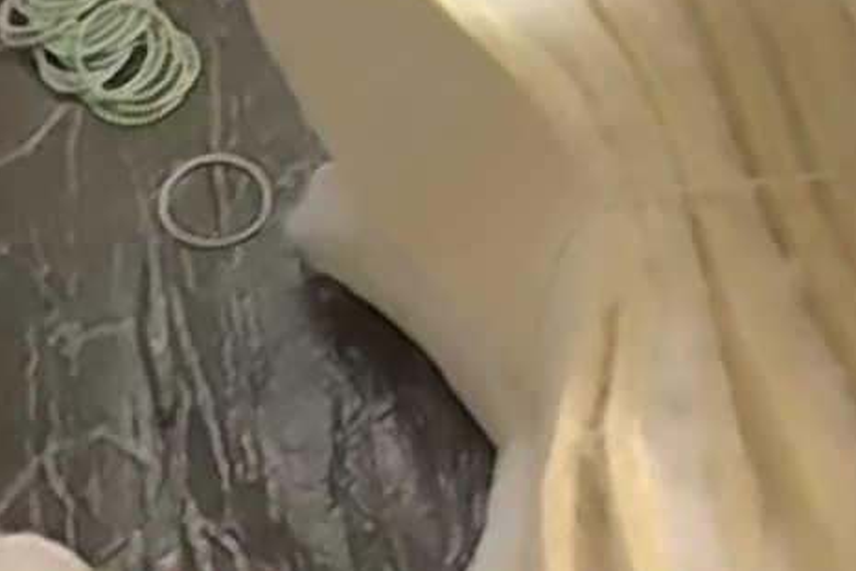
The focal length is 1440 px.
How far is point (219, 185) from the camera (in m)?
0.554
